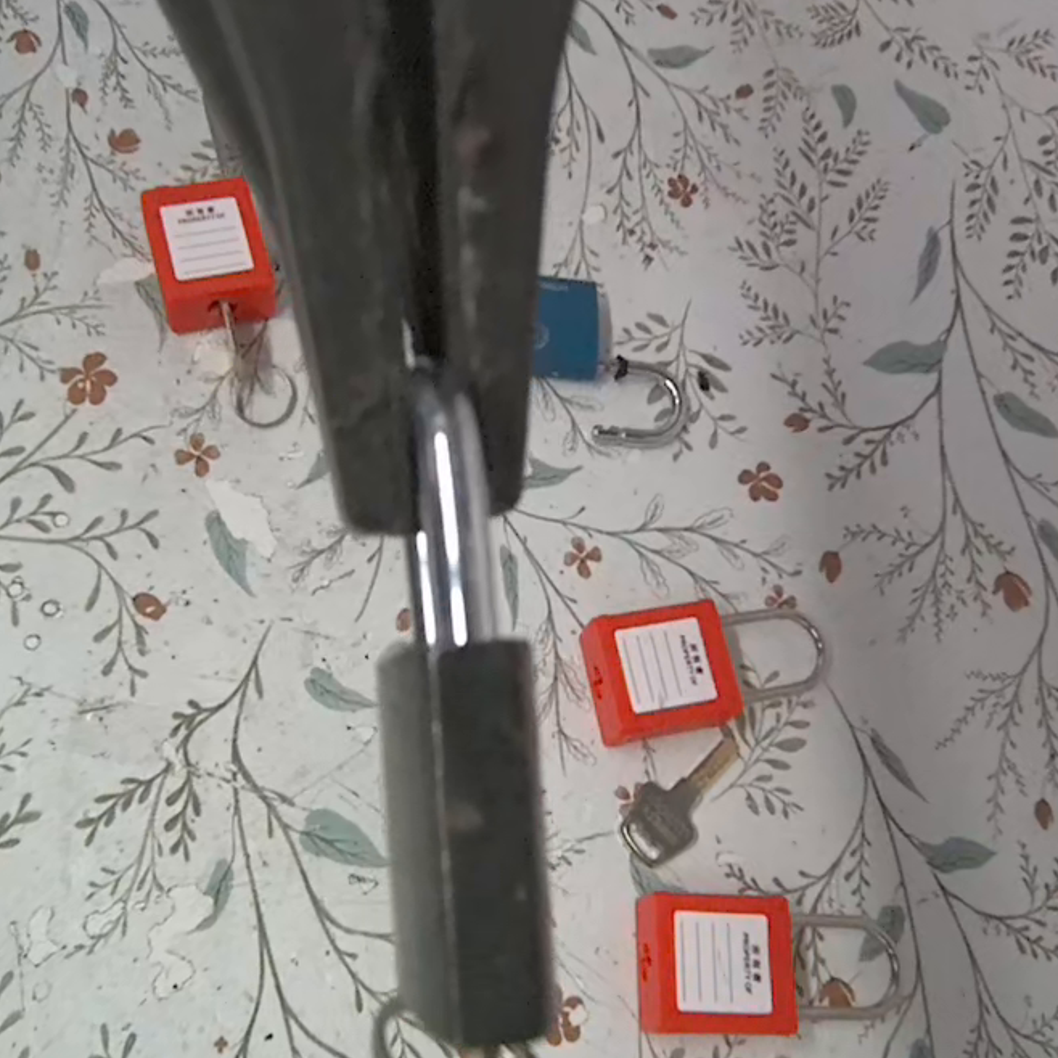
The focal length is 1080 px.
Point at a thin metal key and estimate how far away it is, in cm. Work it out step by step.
Location: (655, 824)
Endpoints: (624, 842), (732, 770)
Apparent size = √((732 - 624)² + (842 - 770)²) = 130 px
Actual size ≈ 4.5 cm
Distance from the camera = focal length · actual size / apparent size = 1080 · 4.5 / 130 = 37.4 cm
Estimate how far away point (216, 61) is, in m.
0.104
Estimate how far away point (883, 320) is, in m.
0.451
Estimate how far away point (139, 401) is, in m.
0.382
